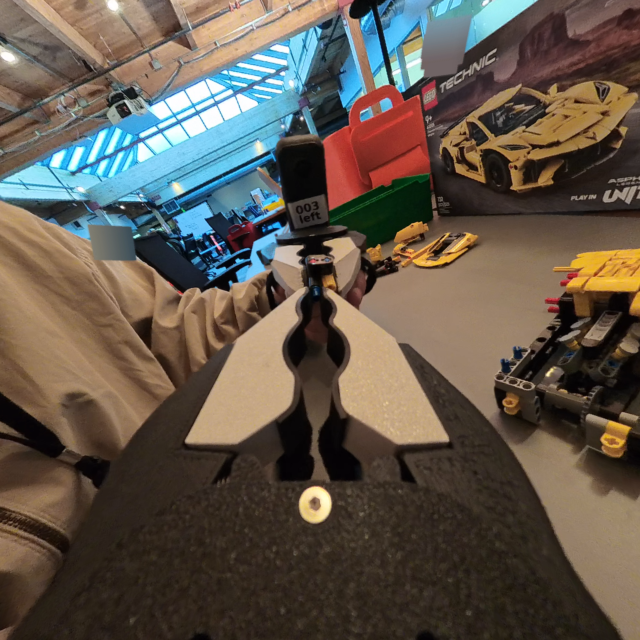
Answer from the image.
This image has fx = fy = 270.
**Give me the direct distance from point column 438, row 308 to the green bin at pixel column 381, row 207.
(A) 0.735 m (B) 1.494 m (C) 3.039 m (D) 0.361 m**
D

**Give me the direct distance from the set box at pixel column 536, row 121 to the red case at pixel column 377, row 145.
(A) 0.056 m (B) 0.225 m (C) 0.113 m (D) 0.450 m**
D

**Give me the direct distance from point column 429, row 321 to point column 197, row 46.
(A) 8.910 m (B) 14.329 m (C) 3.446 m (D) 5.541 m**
D

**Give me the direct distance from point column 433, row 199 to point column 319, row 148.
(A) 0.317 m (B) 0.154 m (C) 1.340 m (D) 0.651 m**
D

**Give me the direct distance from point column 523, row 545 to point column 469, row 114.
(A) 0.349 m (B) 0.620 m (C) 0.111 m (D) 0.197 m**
B

